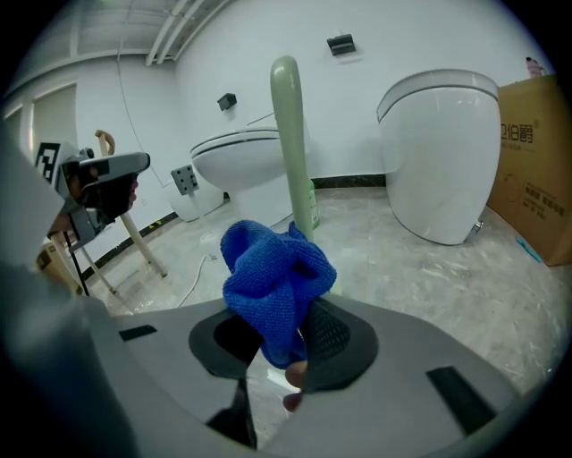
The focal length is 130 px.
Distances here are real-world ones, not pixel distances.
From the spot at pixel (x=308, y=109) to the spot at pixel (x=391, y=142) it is 28.3in.
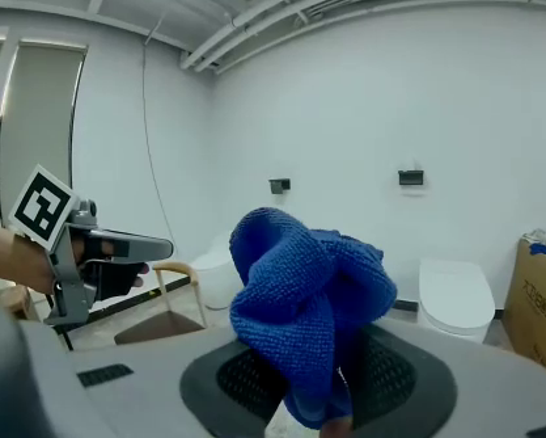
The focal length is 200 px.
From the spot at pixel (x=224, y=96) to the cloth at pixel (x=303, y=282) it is 105.5in.
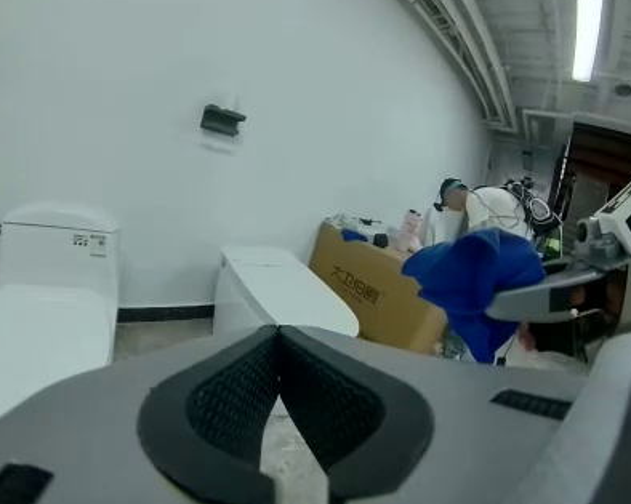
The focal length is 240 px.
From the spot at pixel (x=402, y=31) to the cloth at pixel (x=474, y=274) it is 83.5in.
